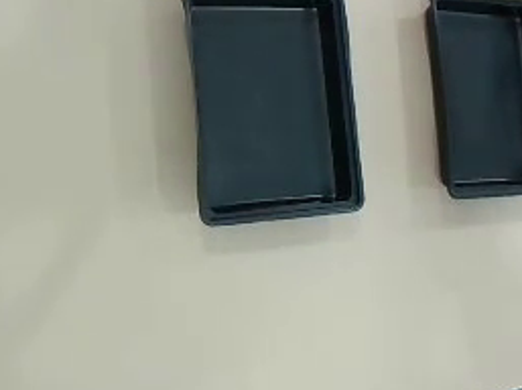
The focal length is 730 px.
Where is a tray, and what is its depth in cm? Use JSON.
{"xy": [269, 43], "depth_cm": 59.1}
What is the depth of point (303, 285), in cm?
60.9
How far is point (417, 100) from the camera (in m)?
0.64
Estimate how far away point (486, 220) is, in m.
0.67
